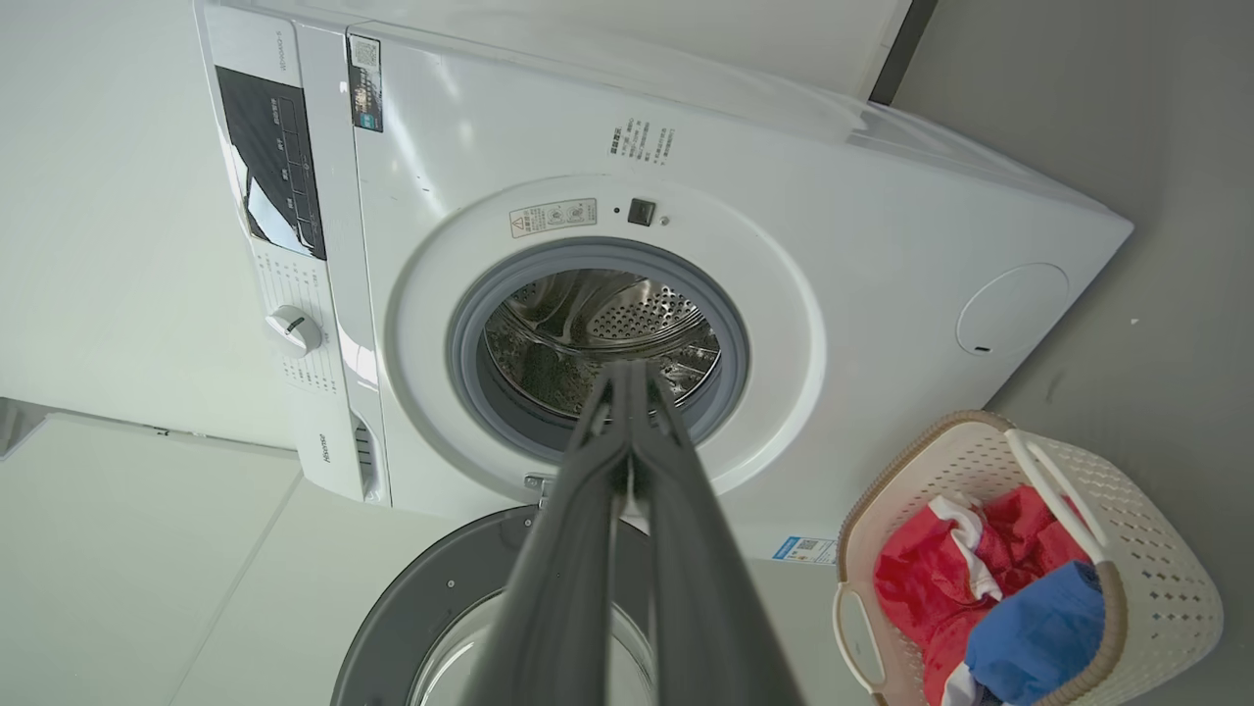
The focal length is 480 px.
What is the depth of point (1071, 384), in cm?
49.7
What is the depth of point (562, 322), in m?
0.942
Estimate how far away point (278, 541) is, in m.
1.141
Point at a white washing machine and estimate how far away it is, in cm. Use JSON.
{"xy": [542, 204], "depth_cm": 43.1}
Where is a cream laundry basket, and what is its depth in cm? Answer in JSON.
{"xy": [973, 457], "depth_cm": 49.3}
